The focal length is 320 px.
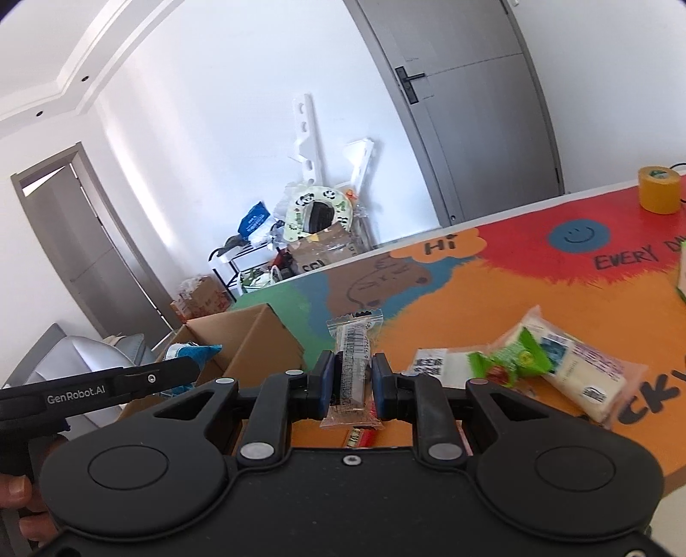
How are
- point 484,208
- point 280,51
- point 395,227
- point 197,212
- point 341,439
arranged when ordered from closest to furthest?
point 341,439, point 280,51, point 484,208, point 395,227, point 197,212

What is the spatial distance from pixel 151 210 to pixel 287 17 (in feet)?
6.085

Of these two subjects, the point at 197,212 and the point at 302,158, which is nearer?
the point at 302,158

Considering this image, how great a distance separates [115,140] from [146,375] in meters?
2.871

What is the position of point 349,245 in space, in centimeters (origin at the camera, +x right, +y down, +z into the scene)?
(-1.6, -21.2, 179.8)

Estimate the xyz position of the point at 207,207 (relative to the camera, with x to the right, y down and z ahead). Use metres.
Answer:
(-1.083, -0.562, 2.173)

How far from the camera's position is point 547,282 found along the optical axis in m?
0.315

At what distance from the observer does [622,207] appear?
34.6 centimetres

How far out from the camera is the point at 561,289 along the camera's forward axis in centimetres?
29.6

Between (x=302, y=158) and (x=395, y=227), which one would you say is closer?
(x=302, y=158)

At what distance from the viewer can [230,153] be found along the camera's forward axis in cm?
190.3

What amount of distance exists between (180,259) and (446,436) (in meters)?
2.889

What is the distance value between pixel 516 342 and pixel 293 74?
1.900 metres

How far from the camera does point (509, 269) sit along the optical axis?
367mm

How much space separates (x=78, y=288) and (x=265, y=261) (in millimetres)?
1620

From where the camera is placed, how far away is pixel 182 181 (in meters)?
2.075

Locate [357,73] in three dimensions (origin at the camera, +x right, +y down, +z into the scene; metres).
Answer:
(0.030, -1.172, 1.516)

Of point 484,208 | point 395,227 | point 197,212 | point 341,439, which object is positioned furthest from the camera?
point 197,212

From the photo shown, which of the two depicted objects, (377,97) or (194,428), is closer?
(194,428)

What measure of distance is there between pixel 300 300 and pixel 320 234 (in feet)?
4.116

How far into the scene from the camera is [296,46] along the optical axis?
4.785 feet

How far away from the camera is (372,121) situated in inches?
65.44

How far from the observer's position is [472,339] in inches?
12.06
